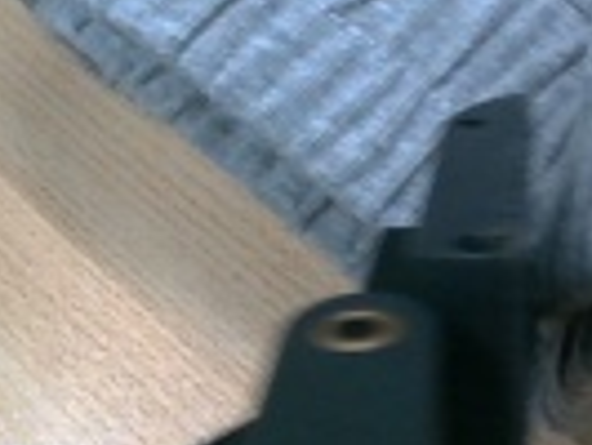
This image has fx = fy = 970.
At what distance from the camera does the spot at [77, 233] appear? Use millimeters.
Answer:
Approximately 170 millimeters.
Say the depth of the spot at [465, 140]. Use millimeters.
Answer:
That's 93 millimeters.
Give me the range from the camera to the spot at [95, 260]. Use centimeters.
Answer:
Estimated at 16.6 centimeters.
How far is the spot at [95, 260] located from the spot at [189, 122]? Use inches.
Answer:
About 1.5 inches.
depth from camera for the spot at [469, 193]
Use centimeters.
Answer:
I'd estimate 8.3 centimeters.
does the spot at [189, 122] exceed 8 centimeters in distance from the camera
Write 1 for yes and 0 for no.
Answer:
1
